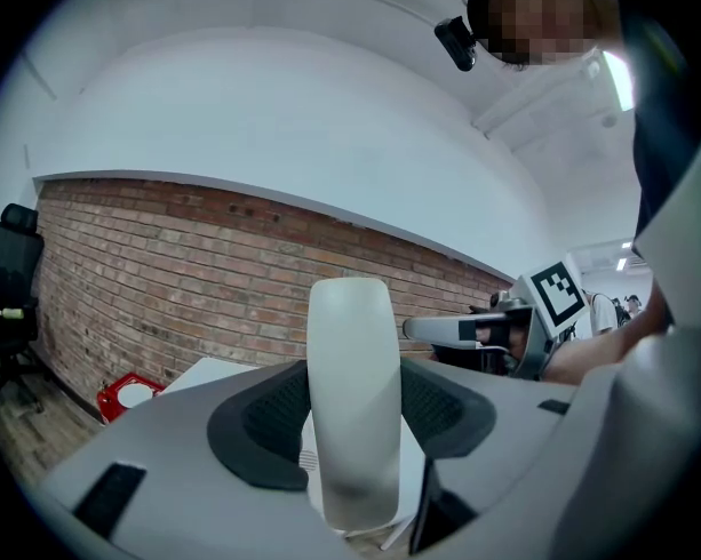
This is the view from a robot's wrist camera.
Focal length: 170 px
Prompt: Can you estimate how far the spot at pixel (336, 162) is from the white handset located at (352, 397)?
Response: 76.5 centimetres

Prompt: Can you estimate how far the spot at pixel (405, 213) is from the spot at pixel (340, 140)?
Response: 43.7 centimetres

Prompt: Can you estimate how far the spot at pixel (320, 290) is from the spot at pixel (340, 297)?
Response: 1.2 centimetres

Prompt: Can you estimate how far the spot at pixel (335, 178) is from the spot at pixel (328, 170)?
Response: 4.4 centimetres

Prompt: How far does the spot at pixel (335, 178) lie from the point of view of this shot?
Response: 61.5 centimetres

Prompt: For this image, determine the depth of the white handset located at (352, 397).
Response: 7.6 centimetres

